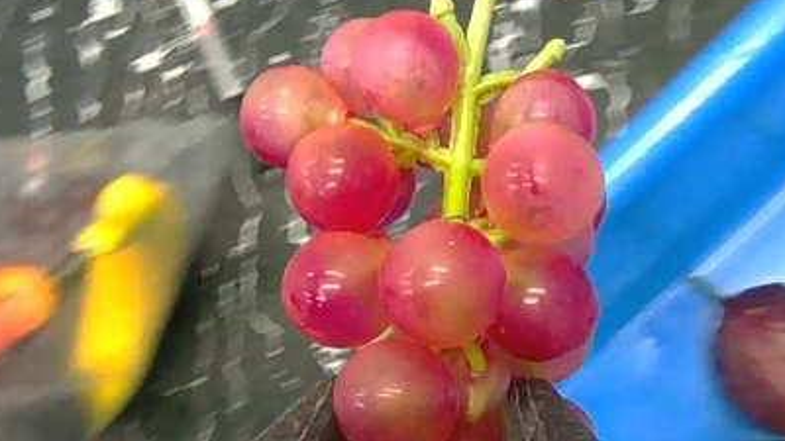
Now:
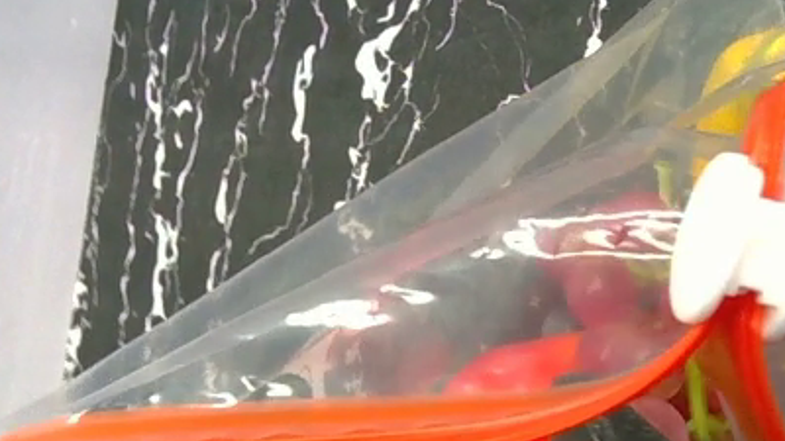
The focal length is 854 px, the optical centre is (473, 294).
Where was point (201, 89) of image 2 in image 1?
out of view
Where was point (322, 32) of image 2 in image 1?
out of view
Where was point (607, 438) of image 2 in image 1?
on the gripper
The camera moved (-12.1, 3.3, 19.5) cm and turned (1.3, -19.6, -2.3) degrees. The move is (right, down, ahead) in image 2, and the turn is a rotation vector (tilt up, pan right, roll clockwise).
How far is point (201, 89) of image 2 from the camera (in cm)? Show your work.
In image 1: out of view, so can't triangulate
Depth by eye ≈ 51.6 cm
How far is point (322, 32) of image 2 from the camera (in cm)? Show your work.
In image 1: out of view, so can't triangulate
Depth by eye ≈ 45.5 cm
